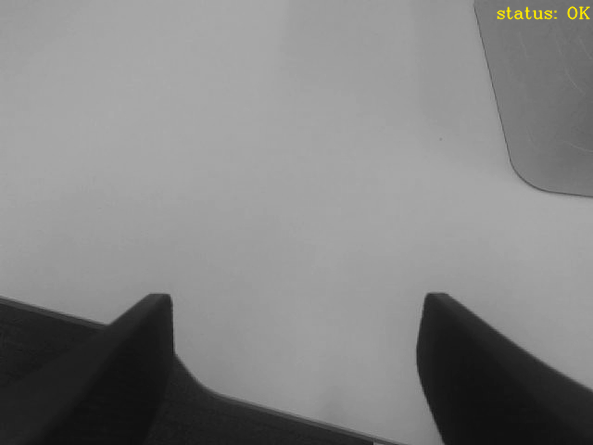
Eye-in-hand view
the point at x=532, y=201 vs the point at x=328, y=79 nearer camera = The point at x=532, y=201
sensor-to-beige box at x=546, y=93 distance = 39.0 centimeters
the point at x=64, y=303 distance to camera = 33.4 centimeters
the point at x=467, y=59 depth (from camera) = 51.1 centimeters
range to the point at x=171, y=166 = 40.5 centimeters
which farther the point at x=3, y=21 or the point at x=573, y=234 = The point at x=3, y=21
